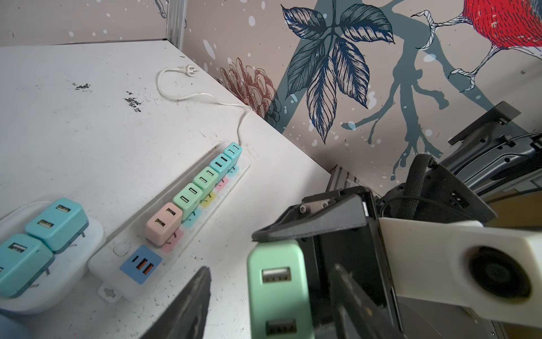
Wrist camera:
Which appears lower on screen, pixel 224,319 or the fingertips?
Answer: pixel 224,319
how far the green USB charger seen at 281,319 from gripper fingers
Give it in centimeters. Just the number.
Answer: 2.0
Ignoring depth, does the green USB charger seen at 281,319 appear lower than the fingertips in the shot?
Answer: yes
